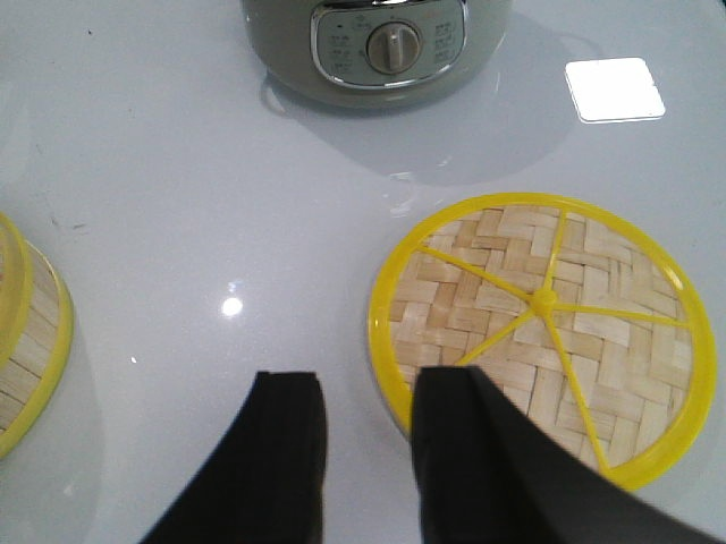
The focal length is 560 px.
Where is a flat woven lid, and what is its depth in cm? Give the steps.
Position in the image: (543, 330)
Edge pixels: (372, 288), (716, 373)
Span in the image = √((716 − 372)² + (373 − 288)²) = 354 px
Physical span ≈ 22.2 cm
Depth = focal length × physical span ÷ span in the image = 560 × 22.2 ÷ 354 = 35.1 cm
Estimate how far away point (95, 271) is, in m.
0.437
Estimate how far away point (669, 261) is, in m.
0.391
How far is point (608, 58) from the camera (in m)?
0.538
